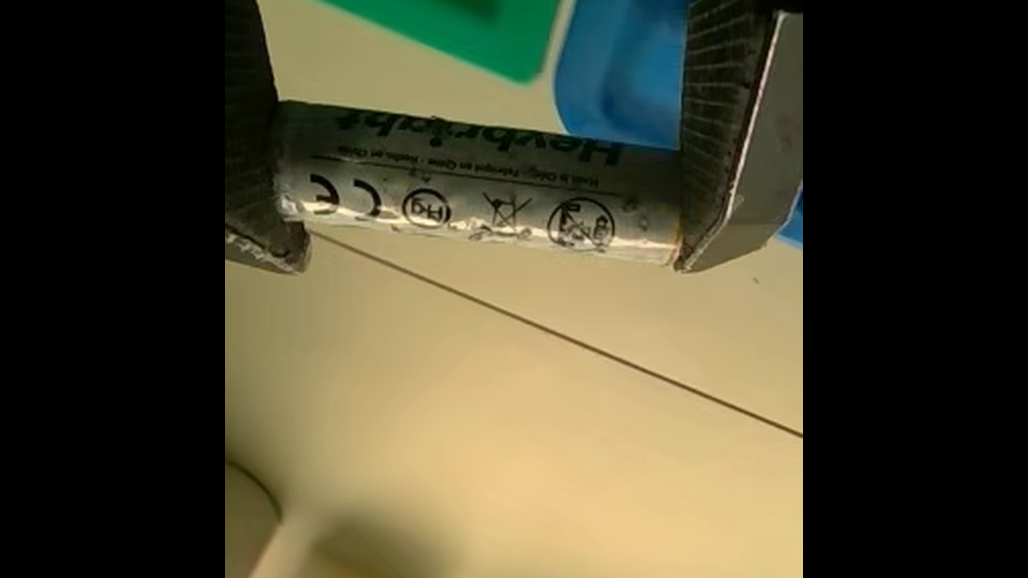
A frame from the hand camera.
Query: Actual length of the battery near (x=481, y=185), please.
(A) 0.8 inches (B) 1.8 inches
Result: B
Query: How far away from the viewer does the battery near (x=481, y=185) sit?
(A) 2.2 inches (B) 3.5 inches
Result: B
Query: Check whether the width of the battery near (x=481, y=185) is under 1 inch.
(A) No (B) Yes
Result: B
